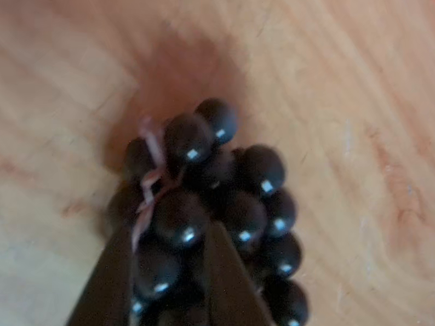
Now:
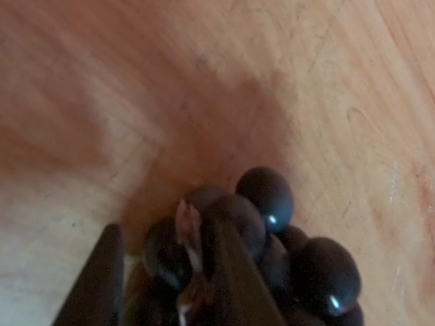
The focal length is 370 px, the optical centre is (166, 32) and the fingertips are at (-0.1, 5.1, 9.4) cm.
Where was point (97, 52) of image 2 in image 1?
[84, 12]
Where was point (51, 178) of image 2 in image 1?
[54, 104]
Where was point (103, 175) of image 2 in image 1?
[92, 105]
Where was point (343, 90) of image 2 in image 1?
[290, 54]
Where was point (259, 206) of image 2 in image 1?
[210, 121]
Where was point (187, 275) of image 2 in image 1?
[152, 166]
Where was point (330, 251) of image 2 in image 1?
[262, 150]
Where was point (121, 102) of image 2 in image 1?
[103, 51]
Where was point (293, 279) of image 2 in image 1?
[238, 175]
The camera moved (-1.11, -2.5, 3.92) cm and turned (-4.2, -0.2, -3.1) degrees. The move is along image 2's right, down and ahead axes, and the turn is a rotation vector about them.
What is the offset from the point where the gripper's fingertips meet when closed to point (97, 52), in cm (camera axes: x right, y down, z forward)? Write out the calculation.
Same point in image 1: (84, 12)
Lens distortion: small
With the camera's turn undone = (84, 12) rotated by (4.2, 0.2, 3.1) degrees = (87, -20)
Disparity in y = -20 - 52 = -72 px
Pixels from centre = -20 - 32 = -52 px
Depth = (focal length × move down - pixels from centre × move ahead) / disparity = (370 × (-2.5) - (-52) × 3.92) / (-72) = (-925 - (-203.84)) / (-72) = -721.16 / (-72) = 10.0 cm
Right of the camera = (x - centre x) × depth / focal length = (97 - 166) × 10.0 / 370 = -1.9 cm
Down from the camera = (y - centre y) × depth / focal length = (52 - 32) × 10.0 / 370 = 0.5 cm
Offset = (right, down, depth) - fingertips = (-1.9, 0.5, 10.0) - (-0.1, 5.1, 9.4) = (-1.8, -4.6, 0.6) cm
Between the fingers? no
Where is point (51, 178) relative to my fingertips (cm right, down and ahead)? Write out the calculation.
Same point in image 1: (54, 104)
Lens distortion: small
With the camera's turn undone = (54, 104) rotated by (4.2, 0.2, 3.1) degrees = (54, 70)
Disparity in y = 70 - 178 = -108 px
Pixels from centre = 70 - 32 = 38 px
Depth = (focal length × move down - pixels from centre × move ahead) / disparity = (370 × (-2.5) - 38 × 3.92) / (-108) = (-925 - 148.96) / (-108) = -1073.96 / (-108) = 9.9 cm
Right of the camera ≈ -3.1 cm
Down from the camera ≈ 3.7 cm
Offset = (right, down, depth) - fingertips = (-3.1, 3.7, 9.9) - (-0.1, 5.1, 9.4) = (-3.0, -1.4, 0.5) cm
Between the fingers? maybe
